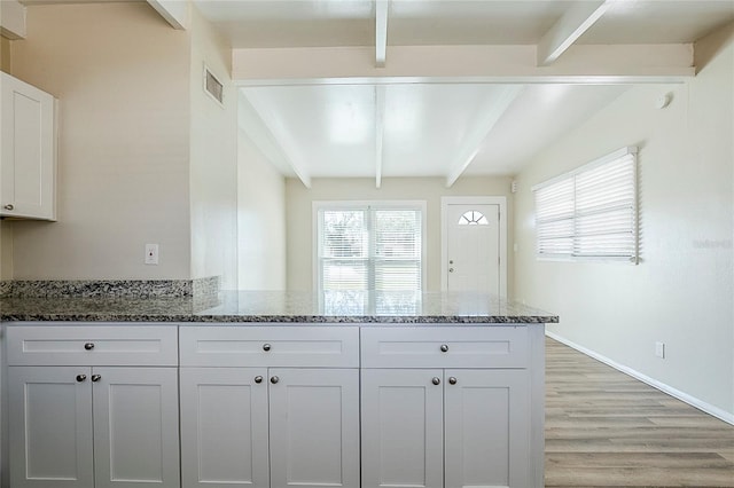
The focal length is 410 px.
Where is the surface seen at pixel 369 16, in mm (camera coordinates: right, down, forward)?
(17, -1339, 2422)

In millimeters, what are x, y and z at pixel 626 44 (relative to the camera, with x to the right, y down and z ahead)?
(1739, -1340, 2756)

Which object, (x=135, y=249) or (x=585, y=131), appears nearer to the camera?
(x=135, y=249)

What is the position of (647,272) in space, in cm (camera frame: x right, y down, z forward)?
(233, 23, 342)

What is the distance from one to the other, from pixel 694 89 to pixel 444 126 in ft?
6.84

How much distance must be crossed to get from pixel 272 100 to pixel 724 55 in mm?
3250

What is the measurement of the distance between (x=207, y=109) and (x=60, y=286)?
127 centimetres

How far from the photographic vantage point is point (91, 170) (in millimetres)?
2236

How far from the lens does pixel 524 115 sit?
4137mm

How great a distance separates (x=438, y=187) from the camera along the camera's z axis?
682 centimetres

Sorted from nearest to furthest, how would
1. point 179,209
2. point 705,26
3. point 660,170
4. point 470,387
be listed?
1. point 470,387
2. point 179,209
3. point 705,26
4. point 660,170

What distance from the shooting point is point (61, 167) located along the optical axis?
2.23 meters

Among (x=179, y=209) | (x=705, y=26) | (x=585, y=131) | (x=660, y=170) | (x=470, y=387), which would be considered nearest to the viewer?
(x=470, y=387)

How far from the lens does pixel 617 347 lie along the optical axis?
3.86 metres

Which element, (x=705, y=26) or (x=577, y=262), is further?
(x=577, y=262)

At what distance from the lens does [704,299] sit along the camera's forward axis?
2807mm

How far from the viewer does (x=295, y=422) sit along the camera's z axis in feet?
5.55

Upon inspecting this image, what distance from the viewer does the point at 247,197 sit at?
15.6 feet

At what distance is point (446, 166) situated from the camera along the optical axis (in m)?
6.12

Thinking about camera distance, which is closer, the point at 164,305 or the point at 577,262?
the point at 164,305

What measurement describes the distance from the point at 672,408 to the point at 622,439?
0.76 m

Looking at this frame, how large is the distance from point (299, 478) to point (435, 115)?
3.34 m

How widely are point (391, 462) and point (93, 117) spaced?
231 cm
